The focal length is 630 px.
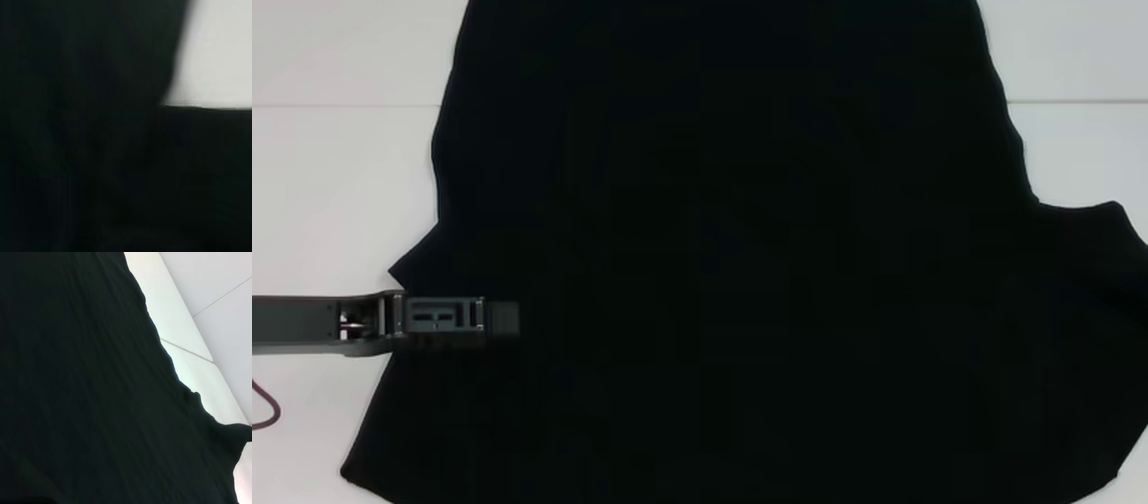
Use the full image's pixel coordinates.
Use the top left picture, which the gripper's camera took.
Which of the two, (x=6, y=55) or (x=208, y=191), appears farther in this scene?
(x=6, y=55)

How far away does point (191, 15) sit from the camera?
0.328m

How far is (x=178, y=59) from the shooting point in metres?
0.318

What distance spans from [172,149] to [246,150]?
3.4 centimetres

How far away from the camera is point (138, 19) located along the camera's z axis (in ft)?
1.097

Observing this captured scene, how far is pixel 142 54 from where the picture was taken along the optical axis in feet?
1.063

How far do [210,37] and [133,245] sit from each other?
0.369ft

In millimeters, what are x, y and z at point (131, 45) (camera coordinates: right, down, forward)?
(3, -42, 328)

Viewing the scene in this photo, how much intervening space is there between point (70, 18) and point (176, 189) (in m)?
0.118

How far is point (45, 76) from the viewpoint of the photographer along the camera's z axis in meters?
0.331

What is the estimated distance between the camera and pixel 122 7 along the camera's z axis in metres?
0.340

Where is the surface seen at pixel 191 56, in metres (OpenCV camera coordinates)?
(0.033, -0.035, 0.317)

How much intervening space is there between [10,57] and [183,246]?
0.142 meters

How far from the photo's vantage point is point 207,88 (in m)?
0.307

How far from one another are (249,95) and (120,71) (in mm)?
67

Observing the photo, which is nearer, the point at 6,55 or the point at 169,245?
the point at 169,245

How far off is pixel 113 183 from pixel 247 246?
0.067 m

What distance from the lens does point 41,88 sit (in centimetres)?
32.8

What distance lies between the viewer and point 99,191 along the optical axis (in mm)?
295

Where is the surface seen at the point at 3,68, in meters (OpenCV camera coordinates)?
(-0.066, -0.031, 0.340)
